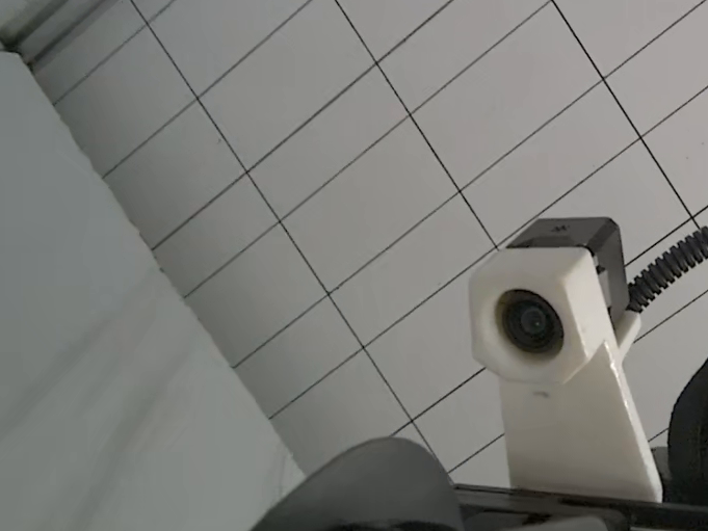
Would you say the surface at <702, 484> lies more than 4 inches from where the camera is? (yes/no)
Yes
Report the depth value at the surface at <102, 462>. I need it in inches.
Approximately 23.4 inches
Distance from camera: which is greater, the surface at <23, 371> or the surface at <264, 40>?
The surface at <264, 40>
From where this photo was taken, how far away is the surface at <621, 348> in inches?
Approximately 7.6 inches
What's the distance to the surface at <558, 166> from the camera position in inches?
Approximately 24.2 inches
